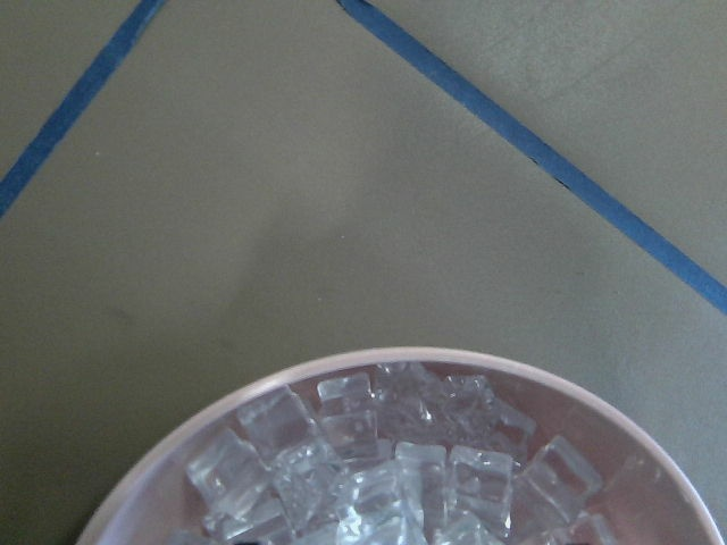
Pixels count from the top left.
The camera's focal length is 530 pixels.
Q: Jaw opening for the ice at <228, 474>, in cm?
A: 2.7 cm.
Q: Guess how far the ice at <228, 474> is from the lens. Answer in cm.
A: 19.1 cm.
